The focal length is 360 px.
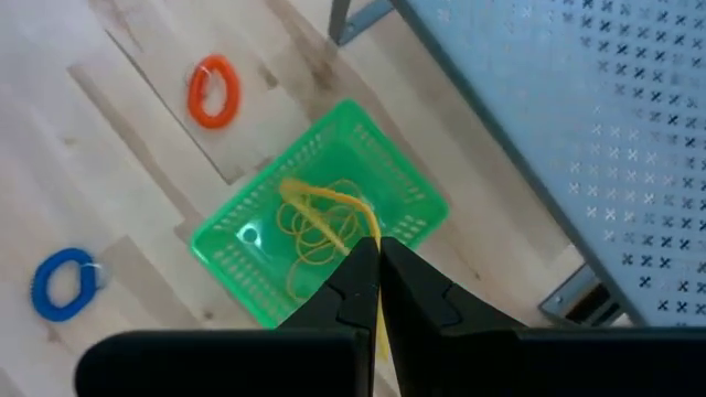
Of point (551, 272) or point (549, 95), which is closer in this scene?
point (549, 95)

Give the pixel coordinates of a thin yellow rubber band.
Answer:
(335, 203)

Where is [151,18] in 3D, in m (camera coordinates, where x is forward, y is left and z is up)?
(0.305, 0.170, 0.152)

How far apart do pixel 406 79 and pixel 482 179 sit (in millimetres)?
115

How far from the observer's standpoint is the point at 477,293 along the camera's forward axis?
0.329m

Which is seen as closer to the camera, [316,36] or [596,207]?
[596,207]

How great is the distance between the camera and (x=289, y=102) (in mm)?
316

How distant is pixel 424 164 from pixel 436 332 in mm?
278

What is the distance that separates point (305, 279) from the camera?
30.3 cm

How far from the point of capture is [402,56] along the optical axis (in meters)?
0.328

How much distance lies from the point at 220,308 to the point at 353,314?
0.913ft

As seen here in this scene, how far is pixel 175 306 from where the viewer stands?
302 mm

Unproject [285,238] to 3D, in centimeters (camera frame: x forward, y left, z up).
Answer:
(30.2, 5.5, -3.5)

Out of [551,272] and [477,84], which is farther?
[551,272]

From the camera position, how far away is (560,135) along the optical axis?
0.652 feet

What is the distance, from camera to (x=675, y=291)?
20.4cm

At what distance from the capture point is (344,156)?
0.308 meters

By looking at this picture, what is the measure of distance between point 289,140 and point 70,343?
0.808ft
